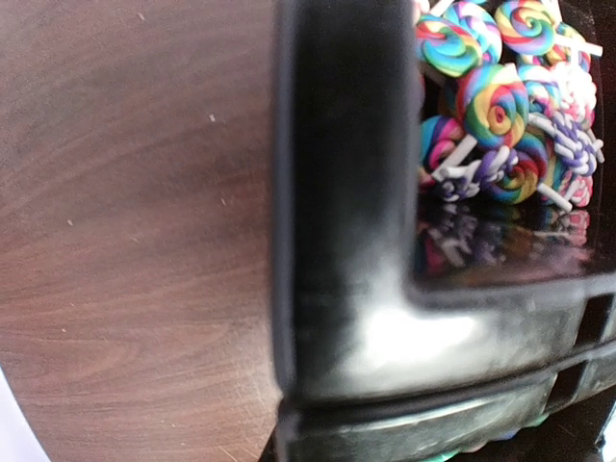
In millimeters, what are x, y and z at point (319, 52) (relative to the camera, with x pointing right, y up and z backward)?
(0, 23, -35)

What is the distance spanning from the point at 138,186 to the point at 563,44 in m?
0.245

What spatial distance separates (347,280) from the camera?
38 millimetres

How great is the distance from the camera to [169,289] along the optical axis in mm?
203

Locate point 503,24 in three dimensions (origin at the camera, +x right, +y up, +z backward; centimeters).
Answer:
(6.8, 7.8, -8.6)

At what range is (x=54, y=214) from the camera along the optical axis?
188 mm

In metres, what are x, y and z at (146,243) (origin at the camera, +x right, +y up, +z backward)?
(-0.114, -0.002, -0.199)

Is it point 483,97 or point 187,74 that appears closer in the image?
point 483,97

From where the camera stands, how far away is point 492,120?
8.4 centimetres

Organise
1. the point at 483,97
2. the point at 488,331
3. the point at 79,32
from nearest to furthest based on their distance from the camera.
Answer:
the point at 488,331, the point at 483,97, the point at 79,32

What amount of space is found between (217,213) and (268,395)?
0.441 feet

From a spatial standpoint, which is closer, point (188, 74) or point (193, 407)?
point (188, 74)

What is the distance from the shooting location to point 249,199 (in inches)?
8.00

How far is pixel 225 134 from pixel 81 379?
0.228 m

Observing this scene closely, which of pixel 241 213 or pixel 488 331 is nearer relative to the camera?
pixel 488 331

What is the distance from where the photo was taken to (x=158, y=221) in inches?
7.80

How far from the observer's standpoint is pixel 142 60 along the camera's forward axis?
18.5 centimetres

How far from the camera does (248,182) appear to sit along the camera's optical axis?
7.95 inches

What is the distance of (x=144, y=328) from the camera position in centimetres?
20.4

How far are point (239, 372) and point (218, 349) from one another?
2.2cm

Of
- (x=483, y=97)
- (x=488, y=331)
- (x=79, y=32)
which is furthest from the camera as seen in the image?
(x=79, y=32)

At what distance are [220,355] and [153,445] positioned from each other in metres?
0.116

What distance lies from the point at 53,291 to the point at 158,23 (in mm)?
219
